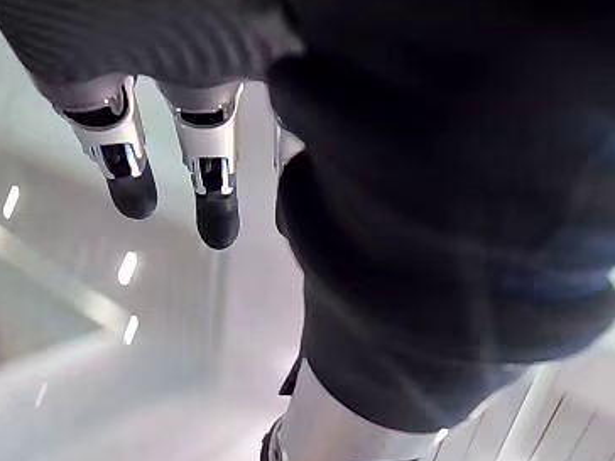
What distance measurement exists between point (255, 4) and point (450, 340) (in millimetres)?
53

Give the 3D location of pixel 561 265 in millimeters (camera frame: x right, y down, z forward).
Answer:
(32, 5, 67)

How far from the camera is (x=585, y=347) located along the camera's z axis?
0.076 meters

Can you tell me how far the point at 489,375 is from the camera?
83 millimetres

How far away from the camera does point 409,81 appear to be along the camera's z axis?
79mm

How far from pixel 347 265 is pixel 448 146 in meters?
0.023

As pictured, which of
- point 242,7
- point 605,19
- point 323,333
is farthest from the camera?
point 323,333

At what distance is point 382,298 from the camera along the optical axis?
0.075m

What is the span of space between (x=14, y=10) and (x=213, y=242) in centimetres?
14.5

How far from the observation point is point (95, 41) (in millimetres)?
78

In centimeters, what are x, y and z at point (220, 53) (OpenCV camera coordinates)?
(-1.3, -2.5, 7.8)

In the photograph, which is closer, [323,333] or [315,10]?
[315,10]

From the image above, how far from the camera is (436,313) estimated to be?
0.074 meters

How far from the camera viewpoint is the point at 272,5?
0.219ft

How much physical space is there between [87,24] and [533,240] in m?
0.066

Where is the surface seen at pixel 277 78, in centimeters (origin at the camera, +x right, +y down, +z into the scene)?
(-0.4, -1.8, 6.4)

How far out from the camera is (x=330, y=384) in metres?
0.102

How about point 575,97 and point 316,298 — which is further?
point 316,298

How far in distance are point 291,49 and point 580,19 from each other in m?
0.033

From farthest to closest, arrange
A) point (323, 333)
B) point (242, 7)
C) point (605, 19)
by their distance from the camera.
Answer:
1. point (323, 333)
2. point (242, 7)
3. point (605, 19)

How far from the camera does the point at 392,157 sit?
65 millimetres

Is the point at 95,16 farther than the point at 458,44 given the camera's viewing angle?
Yes
